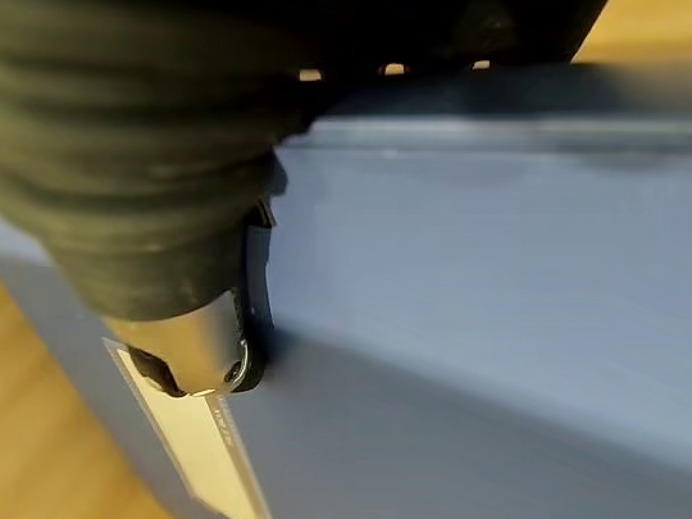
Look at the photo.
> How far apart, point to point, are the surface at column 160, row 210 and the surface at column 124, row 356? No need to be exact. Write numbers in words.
eight centimetres
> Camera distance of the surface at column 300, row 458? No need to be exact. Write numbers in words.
fourteen centimetres
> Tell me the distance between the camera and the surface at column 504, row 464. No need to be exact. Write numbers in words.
ten centimetres
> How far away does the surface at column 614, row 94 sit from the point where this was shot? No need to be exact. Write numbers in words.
three centimetres
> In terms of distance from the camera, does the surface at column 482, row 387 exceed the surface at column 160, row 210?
yep
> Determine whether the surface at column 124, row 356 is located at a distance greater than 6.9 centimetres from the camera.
yep
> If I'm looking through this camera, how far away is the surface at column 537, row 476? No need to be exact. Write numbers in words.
nine centimetres
